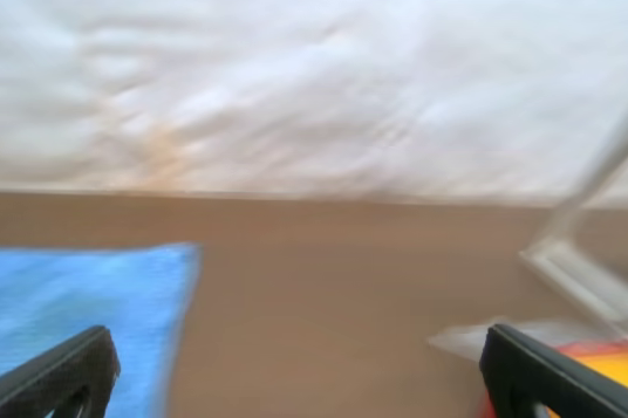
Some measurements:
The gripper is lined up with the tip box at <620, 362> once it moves 9.0 inches right and 5.7 inches down.
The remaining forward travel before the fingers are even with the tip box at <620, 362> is 5.4 inches.
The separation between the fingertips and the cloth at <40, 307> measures 13.9 inches.
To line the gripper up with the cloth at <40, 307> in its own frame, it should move 9.7 inches left and 6.6 inches down.
